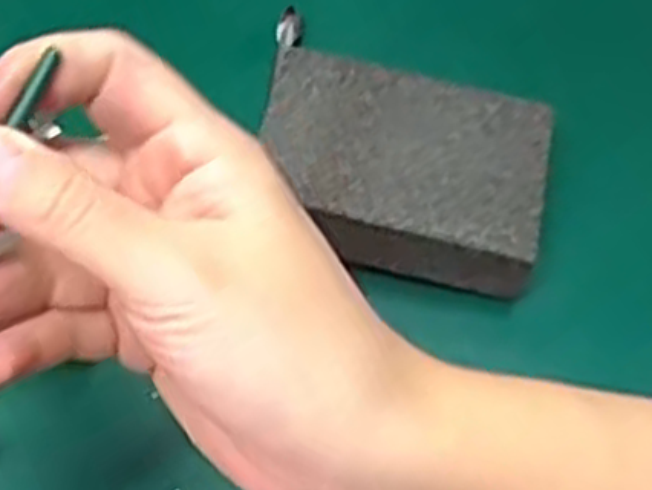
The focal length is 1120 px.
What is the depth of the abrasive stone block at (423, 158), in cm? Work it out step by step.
Edge pixels: (259, 135), (544, 203)
Actual size: about 10.1 cm
Size in the image = sqrt((544 - 259)^2 + (203 - 135)^2) = 293 px
Depth = focal length * actual size / size in the image = 1120 * 10.1 / 293 = 38.6 cm
